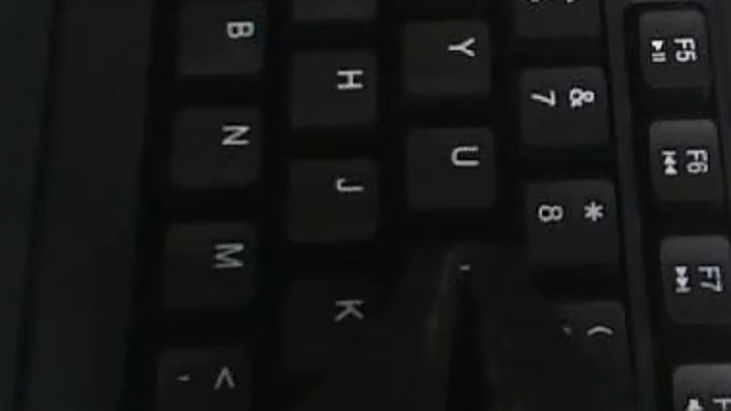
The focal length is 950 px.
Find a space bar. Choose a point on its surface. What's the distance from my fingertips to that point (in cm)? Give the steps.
Where the fingertips would meet: pixel (463, 371), depth ≈ 12.0 cm
Space bar: pixel (99, 74), depth ≈ 16.0 cm
Forward = object depth − fingertip depth = 16.0 − 12.0 = 4.0 cm
Right of the fingertips ≈ -6.0 cm
Down from the fingertips ≈ -3.9 cm
Distance = √(forward² + right² + down²) = √(4.0² + (-6.0)² + (-3.9)²) = 8.2 cm
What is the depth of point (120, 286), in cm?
14.9
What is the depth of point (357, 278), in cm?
14.8
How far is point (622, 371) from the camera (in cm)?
14.4
